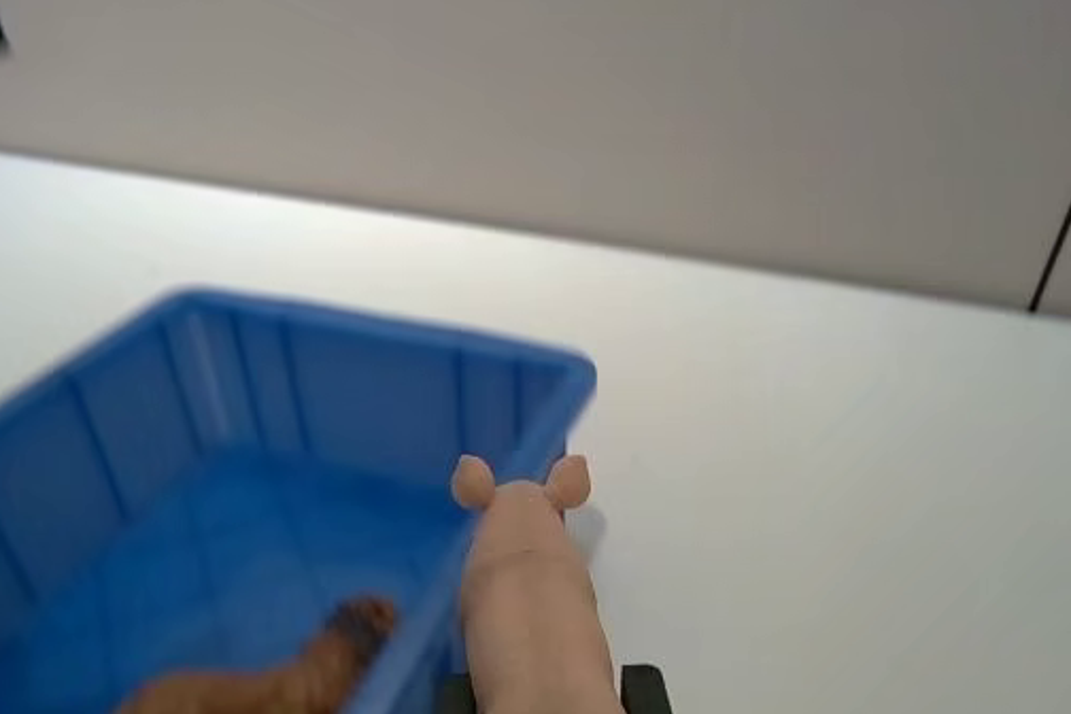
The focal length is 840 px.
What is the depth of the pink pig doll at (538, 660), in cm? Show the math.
Real size ≈ 2.7 cm
Edge pixels: (469, 665), (611, 655)
Apparent size = √((611 − 469)² + (665 − 655)²) = 142 px
Depth = focal length × real size / apparent size = 840 × 2.7 / 142 = 16.0 cm
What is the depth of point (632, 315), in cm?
47.5
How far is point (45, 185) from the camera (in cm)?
63.8
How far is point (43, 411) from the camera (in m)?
0.281
